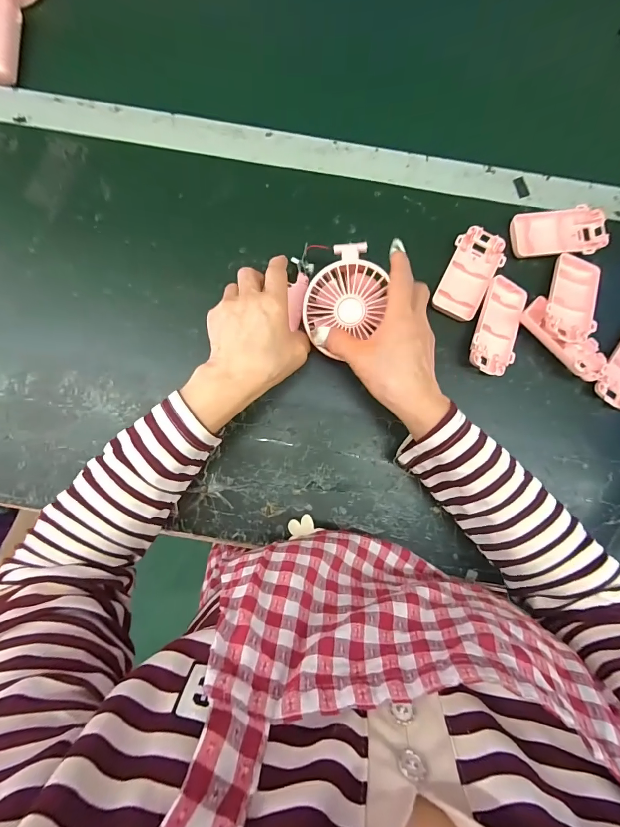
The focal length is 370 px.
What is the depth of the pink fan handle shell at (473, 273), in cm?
38.4
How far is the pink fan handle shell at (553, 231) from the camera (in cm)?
39.1
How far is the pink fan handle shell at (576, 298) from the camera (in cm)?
37.7
